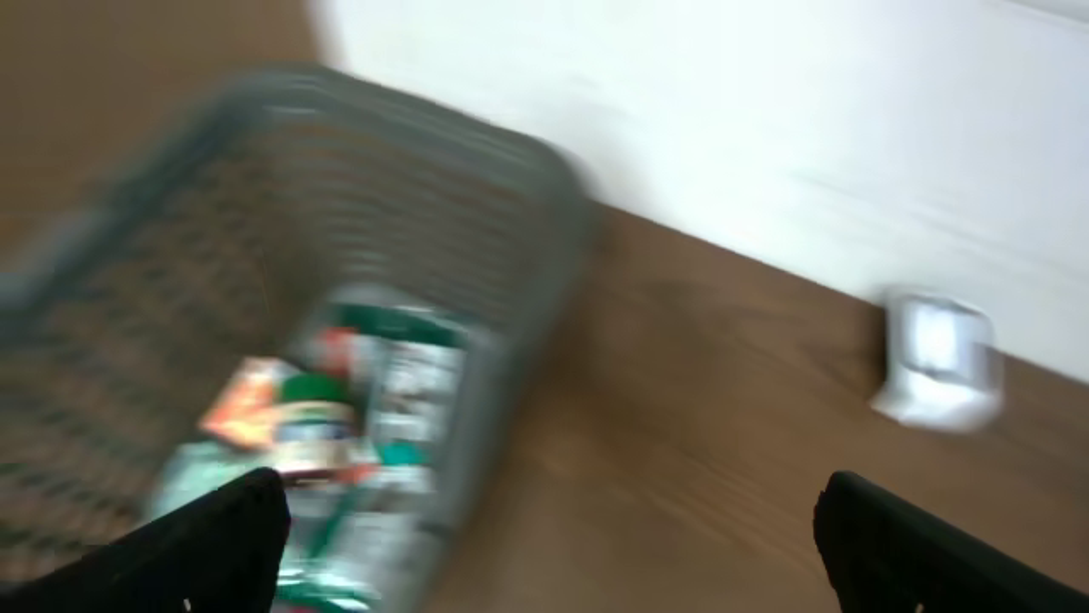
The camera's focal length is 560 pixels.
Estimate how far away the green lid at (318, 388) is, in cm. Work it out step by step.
Actual size ~ 5.5 cm
Opposite edges: (281, 388), (344, 388)
Size in pixels = 344 - 281 = 63 px
Depth = focal length * actual size / size in pixels = 560 * 5.5 / 63 = 48.9 cm
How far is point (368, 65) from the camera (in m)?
0.721
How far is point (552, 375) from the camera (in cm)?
60.9
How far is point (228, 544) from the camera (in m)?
0.079
